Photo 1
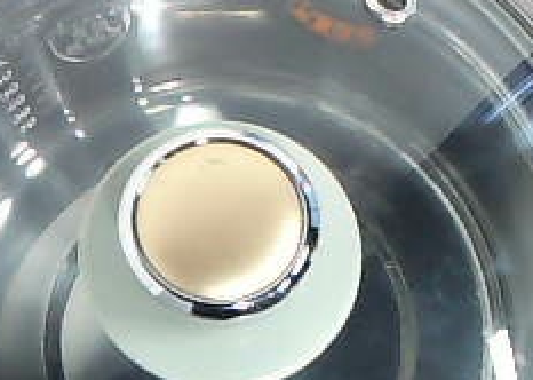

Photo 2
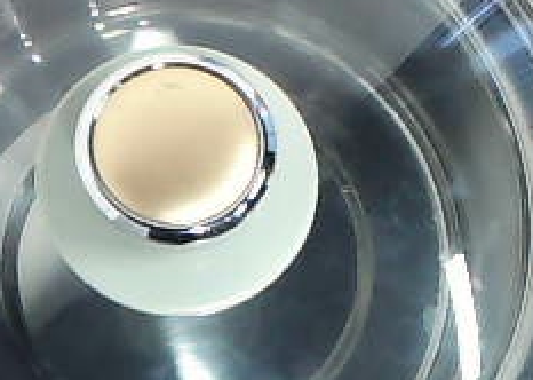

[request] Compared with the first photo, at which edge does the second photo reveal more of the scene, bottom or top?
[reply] bottom
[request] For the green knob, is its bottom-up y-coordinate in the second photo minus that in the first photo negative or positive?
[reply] positive
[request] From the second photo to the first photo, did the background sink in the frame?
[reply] yes
